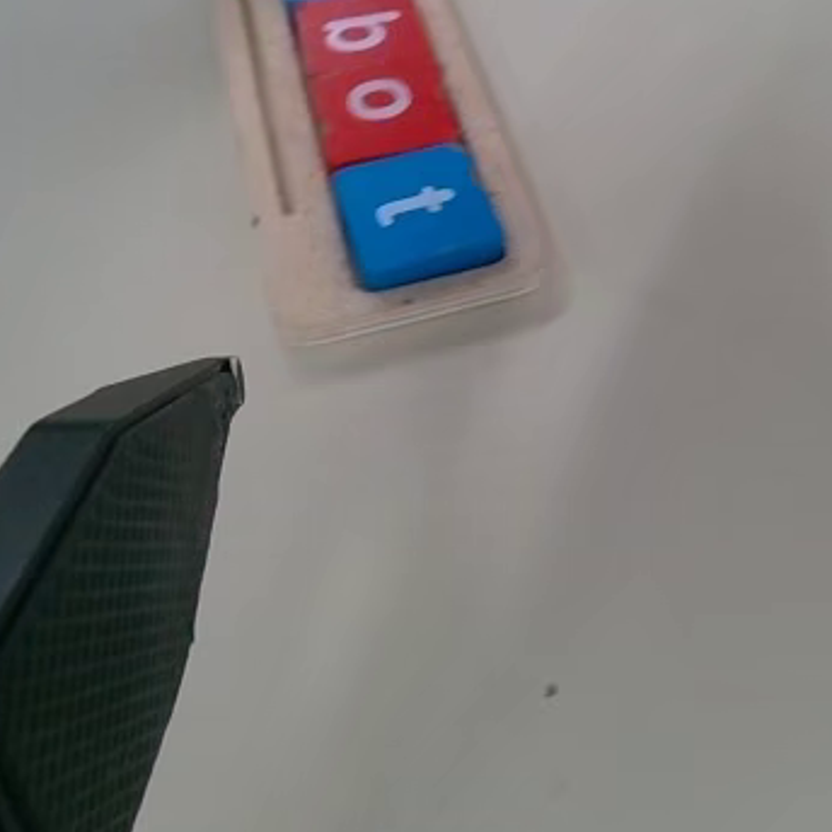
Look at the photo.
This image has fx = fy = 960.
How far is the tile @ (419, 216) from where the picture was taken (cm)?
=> Approx. 21.8 centimetres
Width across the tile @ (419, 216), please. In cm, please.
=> Approx. 3.3 centimetres
